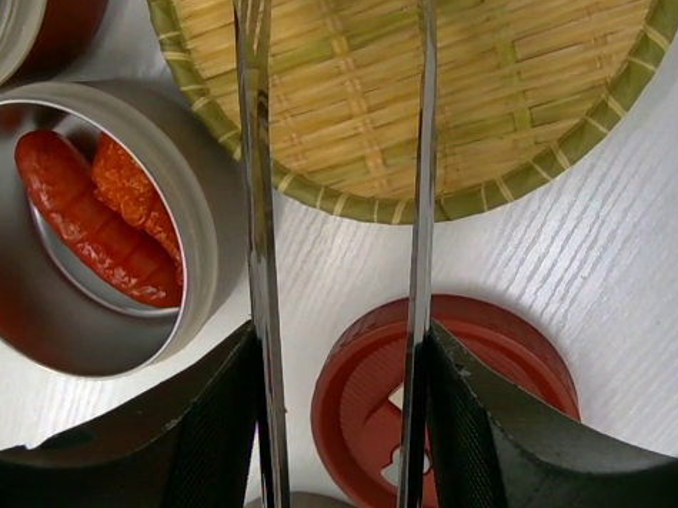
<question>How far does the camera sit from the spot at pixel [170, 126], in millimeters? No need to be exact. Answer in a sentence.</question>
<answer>Looking through the camera, the spot at pixel [170, 126] is about 202 millimetres away.</answer>
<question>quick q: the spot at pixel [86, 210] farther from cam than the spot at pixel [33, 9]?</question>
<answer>yep</answer>
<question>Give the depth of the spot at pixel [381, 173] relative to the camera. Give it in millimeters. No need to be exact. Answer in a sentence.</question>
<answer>From the lens, the spot at pixel [381, 173] is about 206 millimetres away.</answer>
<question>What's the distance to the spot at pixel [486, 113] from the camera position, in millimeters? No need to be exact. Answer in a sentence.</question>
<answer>From the viewpoint of this photo, the spot at pixel [486, 113] is 192 millimetres away.</answer>
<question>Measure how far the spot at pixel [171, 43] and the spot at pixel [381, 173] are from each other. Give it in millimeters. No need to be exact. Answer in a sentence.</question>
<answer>The segment joining the spot at pixel [171, 43] and the spot at pixel [381, 173] has a length of 89 millimetres.</answer>
